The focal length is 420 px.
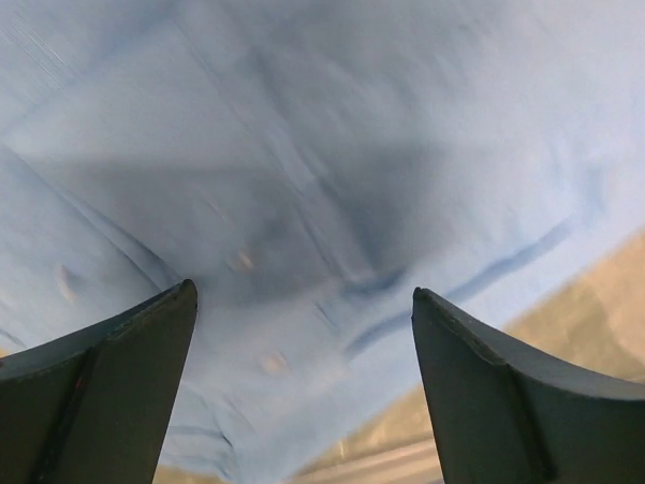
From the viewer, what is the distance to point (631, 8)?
163 mm

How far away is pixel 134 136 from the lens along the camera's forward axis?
0.130 metres

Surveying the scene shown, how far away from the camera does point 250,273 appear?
0.560ft

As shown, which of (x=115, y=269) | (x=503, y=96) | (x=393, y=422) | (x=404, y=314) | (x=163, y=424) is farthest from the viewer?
(x=393, y=422)

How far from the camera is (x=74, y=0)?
0.364ft

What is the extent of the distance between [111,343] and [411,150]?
0.126 metres

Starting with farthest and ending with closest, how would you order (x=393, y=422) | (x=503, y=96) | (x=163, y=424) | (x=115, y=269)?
(x=393, y=422) → (x=503, y=96) → (x=115, y=269) → (x=163, y=424)

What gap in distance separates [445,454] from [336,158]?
0.104 meters

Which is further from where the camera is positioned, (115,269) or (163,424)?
(115,269)

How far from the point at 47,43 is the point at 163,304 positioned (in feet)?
0.257

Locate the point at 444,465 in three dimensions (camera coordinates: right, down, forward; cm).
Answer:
(3.3, 6.0, 11.1)

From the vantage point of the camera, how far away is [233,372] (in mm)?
195

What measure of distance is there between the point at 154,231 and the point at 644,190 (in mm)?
253

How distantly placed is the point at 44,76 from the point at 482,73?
145mm

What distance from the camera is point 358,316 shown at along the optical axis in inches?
8.28

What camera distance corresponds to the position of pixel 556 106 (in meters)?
0.177

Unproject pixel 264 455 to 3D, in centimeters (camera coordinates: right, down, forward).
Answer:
(-3.4, 12.6, 24.4)

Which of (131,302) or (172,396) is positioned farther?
(131,302)

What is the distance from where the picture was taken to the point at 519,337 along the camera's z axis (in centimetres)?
27.8

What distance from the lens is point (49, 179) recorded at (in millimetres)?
128

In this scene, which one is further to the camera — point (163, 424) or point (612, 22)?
point (612, 22)

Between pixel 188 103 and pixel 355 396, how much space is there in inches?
7.34

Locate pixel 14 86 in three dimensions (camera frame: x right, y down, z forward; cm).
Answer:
(-8.6, -4.3, 11.5)
